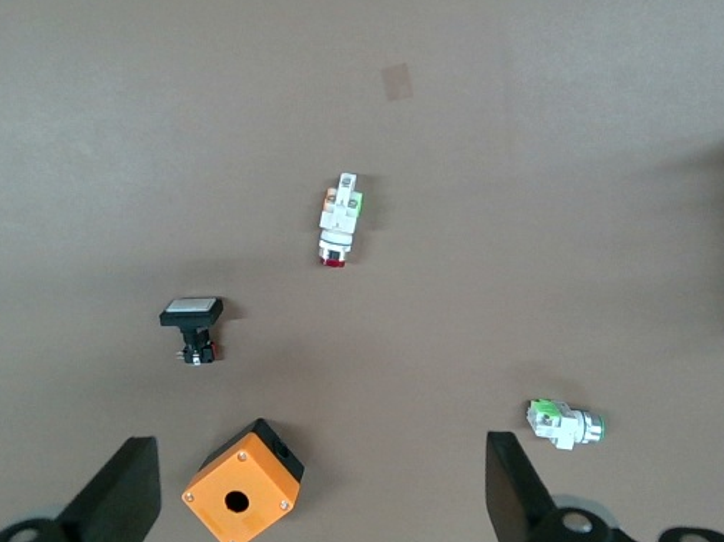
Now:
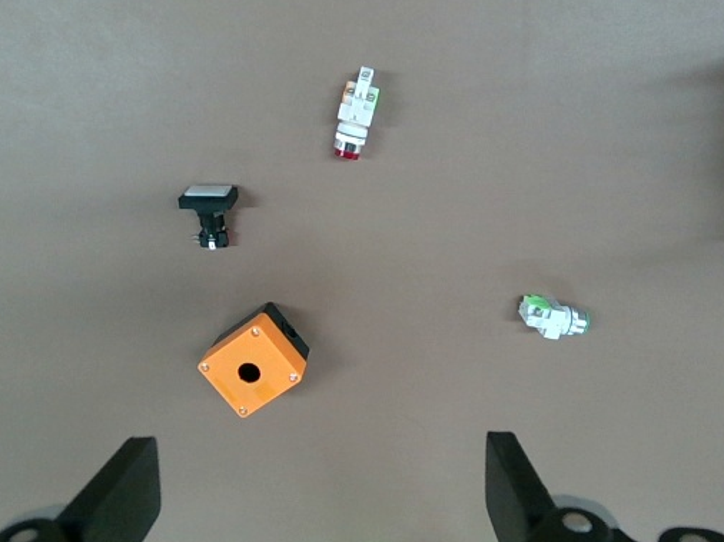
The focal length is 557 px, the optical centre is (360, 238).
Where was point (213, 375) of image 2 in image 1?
[198, 506]
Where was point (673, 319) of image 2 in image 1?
[698, 419]
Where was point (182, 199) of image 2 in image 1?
[163, 316]
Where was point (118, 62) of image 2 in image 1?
[98, 179]
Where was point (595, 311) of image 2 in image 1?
[611, 414]
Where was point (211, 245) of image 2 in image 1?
[195, 361]
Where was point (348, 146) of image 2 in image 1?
[332, 254]
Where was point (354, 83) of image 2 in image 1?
[335, 190]
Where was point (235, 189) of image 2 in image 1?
[219, 302]
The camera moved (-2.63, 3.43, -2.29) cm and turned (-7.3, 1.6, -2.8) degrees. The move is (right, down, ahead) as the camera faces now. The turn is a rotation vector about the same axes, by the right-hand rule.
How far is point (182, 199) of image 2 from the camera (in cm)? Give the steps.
Same point in image 1: (163, 316)
Lens distortion: small
With the camera's turn undone = (163, 316) rotated by (7.3, -1.6, 2.8) degrees = (145, 235)
Shift in x = 145 − 182 = -37 px
Pixels from centre = 145 − 360 = -215 px
Depth = (focal length × move right − pixels from centre × move ahead) ÷ shift = (557 × (-2.63) − (-215) × (-2.29)) ÷ (-37) = (-1464.91 − 492.35) ÷ (-37) = -1957.26 ÷ (-37) = 52.9 cm
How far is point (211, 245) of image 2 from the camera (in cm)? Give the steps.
Same point in image 1: (195, 361)
Lens distortion: small
With the camera's turn undone = (195, 361) rotated by (7.3, -1.6, 2.8) degrees = (177, 281)
Shift in y = 281 − 245 = 36 px
Pixels from centre = 281 − 238 = 43 px
Depth = (focal length × move down − pixels from centre × move ahead) ÷ shift = (557 × 3.43 − 43 × (-2.29)) ÷ 36 = (1910.51 − (-98.47)) ÷ 36 = 2008.98 ÷ 36 = 55.8 cm
